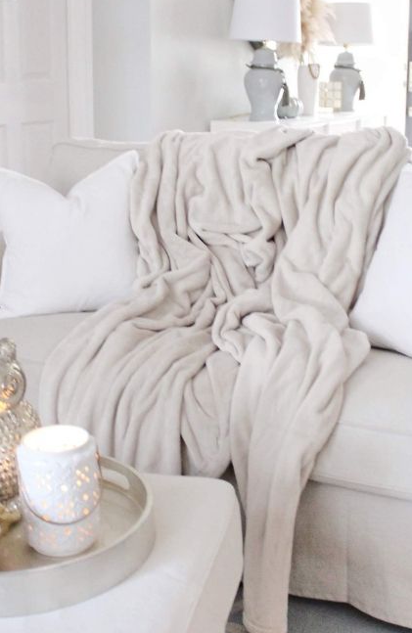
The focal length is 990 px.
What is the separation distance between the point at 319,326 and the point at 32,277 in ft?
2.57

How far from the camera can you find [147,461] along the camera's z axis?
6.69 feet

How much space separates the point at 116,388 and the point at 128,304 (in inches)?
13.0

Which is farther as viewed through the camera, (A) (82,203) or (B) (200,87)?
(B) (200,87)

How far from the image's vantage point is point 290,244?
7.78ft

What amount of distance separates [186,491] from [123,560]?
0.27 meters

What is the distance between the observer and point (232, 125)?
15.2 ft

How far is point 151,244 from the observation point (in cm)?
248

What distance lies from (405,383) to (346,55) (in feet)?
13.9

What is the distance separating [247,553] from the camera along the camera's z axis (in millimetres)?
1968

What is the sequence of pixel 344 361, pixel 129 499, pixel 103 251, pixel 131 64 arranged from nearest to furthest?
pixel 129 499 → pixel 344 361 → pixel 103 251 → pixel 131 64

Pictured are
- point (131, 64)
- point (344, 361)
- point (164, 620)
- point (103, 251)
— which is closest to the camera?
point (164, 620)

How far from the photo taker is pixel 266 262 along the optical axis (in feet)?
7.88

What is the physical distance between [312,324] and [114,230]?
2.16 ft

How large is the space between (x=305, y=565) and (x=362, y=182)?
2.95 ft

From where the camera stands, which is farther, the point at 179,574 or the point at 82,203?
the point at 82,203

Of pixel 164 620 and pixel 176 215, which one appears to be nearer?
pixel 164 620

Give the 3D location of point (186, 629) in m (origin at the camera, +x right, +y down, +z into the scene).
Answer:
(-0.02, 0.40, 1.28)

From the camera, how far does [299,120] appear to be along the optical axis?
500 centimetres

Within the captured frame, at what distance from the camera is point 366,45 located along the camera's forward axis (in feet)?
19.7

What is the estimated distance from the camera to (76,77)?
447 cm

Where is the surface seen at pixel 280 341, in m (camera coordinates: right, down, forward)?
(0.16, 0.05, 2.12)

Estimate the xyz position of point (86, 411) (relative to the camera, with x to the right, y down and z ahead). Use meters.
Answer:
(-0.25, 0.20, 2.07)
